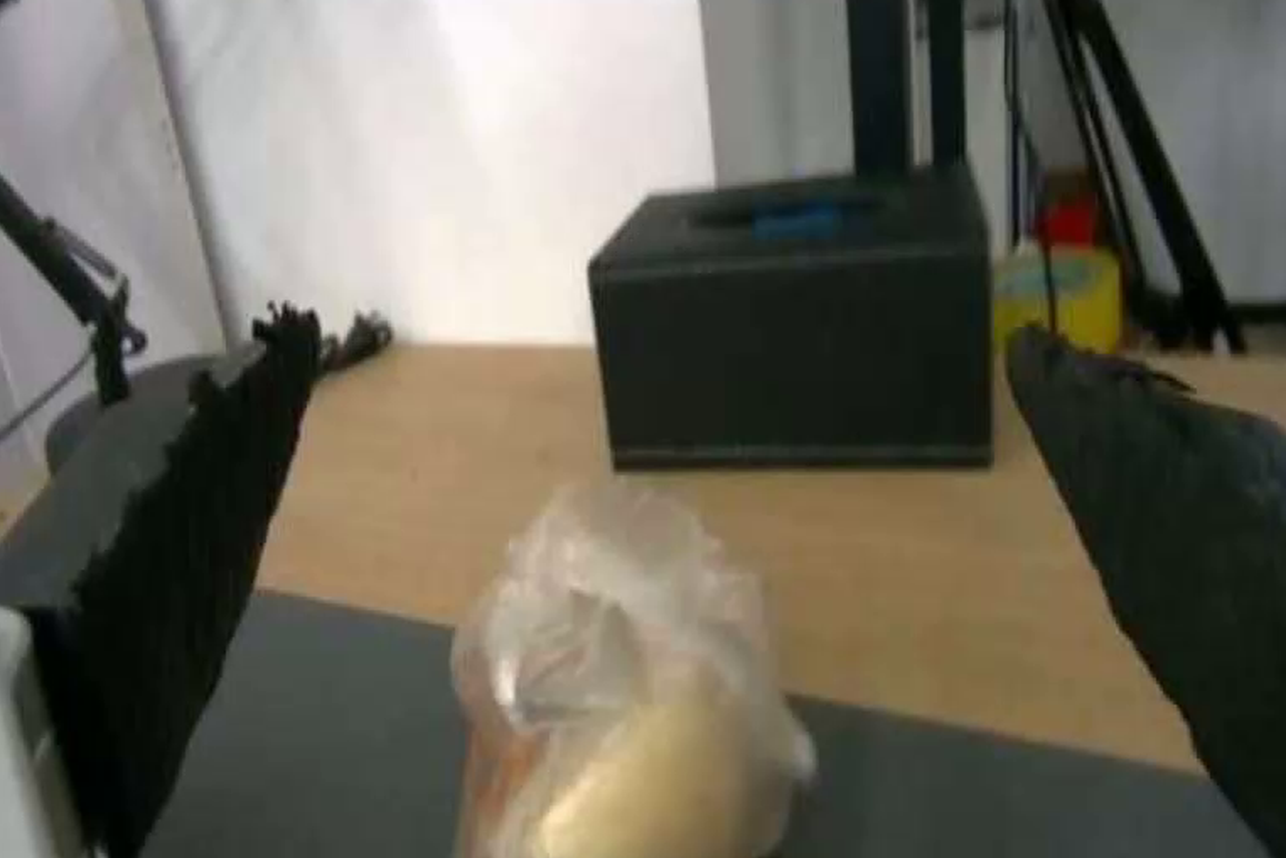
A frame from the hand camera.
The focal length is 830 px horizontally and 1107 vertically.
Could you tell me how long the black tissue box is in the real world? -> It comes to about 193 millimetres.
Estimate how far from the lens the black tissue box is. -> It's about 407 millimetres away.
